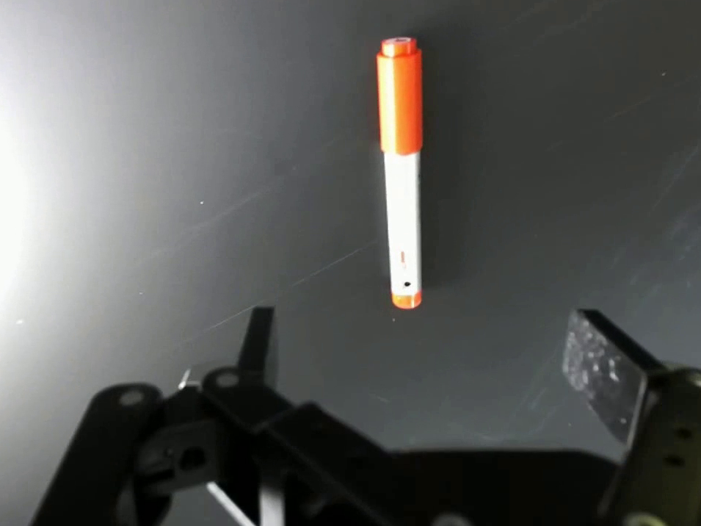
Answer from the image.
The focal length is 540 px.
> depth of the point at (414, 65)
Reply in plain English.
From the viewpoint of this photo, the point at (414, 65) is 22.4 cm away.
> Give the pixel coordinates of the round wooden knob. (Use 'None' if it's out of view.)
None
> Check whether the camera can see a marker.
yes
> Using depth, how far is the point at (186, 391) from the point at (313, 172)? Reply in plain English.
In the real scene, the point at (186, 391) and the point at (313, 172) are separated by 17.0 cm, point to point.
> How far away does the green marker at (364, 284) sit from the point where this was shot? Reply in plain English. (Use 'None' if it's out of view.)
None
